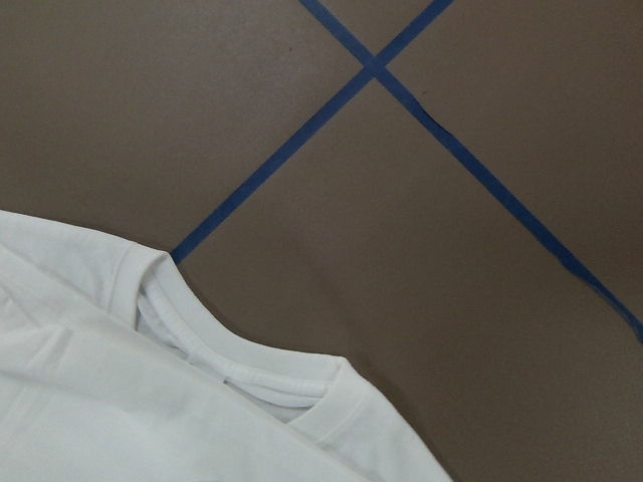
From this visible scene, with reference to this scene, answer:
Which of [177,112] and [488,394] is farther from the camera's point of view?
[177,112]

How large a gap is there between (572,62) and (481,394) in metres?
0.23

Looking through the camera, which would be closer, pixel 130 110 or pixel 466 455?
pixel 466 455

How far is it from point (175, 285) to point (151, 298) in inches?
0.76

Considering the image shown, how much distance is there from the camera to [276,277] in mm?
317

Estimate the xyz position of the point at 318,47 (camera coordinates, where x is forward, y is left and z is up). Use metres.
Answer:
(0.332, 0.003, 0.137)

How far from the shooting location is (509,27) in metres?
0.32

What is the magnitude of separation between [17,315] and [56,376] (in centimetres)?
5.1

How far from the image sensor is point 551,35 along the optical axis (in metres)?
0.32

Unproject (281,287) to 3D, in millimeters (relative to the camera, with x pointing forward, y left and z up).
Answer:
(316, 28, -33)

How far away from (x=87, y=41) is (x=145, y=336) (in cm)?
22.1

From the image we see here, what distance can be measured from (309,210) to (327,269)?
4.2 centimetres

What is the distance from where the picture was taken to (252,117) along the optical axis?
0.33 meters

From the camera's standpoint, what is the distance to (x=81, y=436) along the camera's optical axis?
32.3cm

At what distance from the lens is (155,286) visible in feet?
1.06

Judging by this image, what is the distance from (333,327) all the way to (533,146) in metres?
0.18

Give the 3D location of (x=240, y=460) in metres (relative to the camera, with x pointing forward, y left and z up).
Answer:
(0.307, 0.054, -0.146)

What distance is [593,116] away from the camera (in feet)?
1.03

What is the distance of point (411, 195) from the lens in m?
0.32

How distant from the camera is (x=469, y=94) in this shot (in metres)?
0.32
